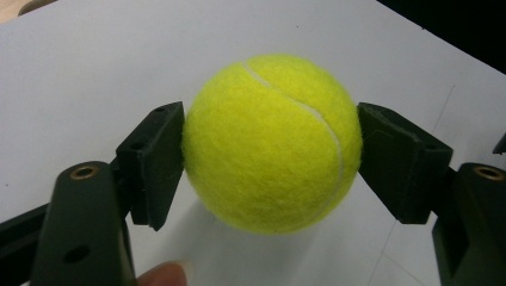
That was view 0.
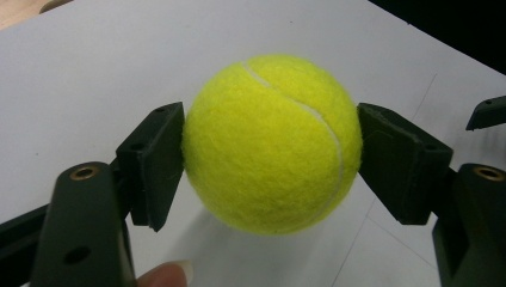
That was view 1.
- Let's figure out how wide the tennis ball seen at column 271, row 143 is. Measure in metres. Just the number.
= 0.067
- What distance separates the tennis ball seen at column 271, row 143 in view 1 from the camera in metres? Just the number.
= 0.081
